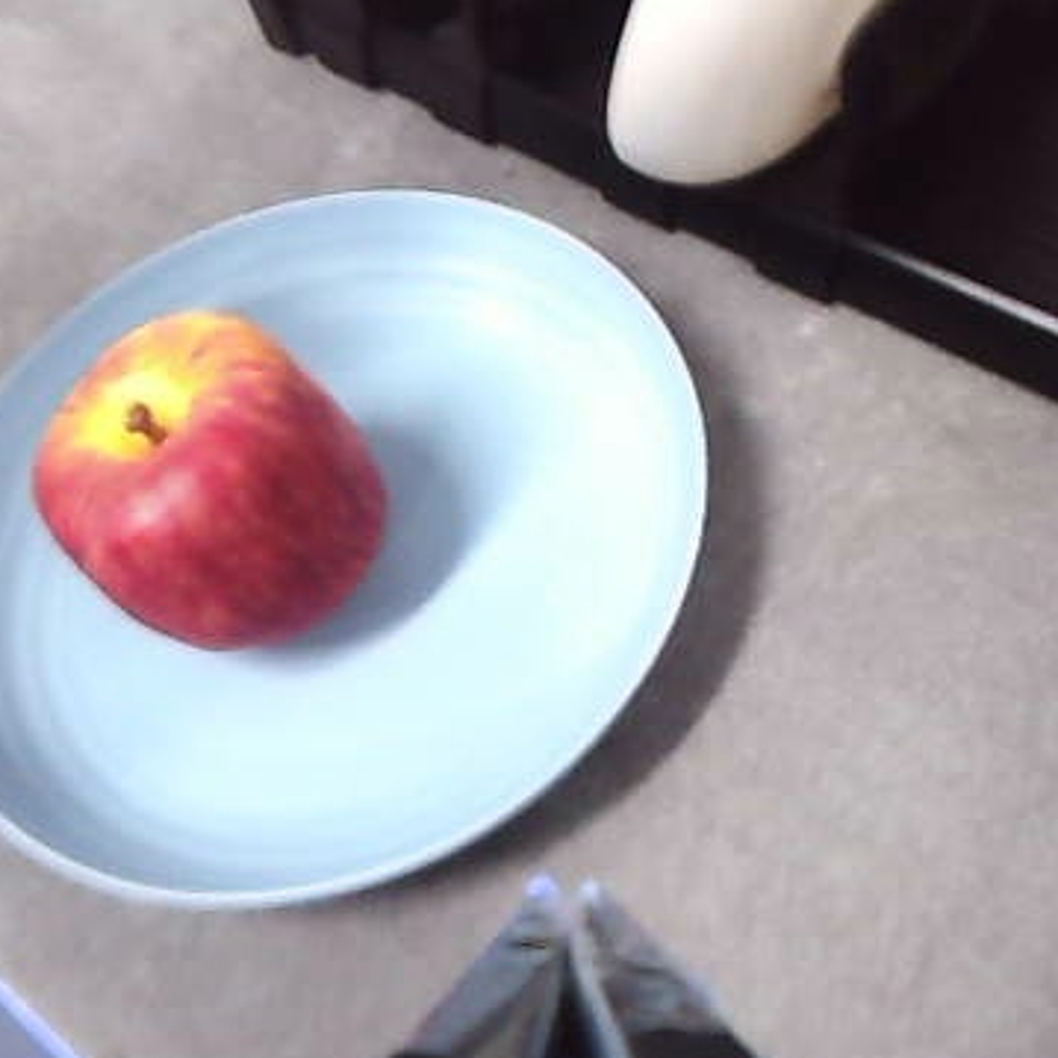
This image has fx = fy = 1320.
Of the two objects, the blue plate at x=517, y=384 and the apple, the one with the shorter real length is the apple.
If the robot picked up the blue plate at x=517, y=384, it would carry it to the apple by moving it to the left in the frame.
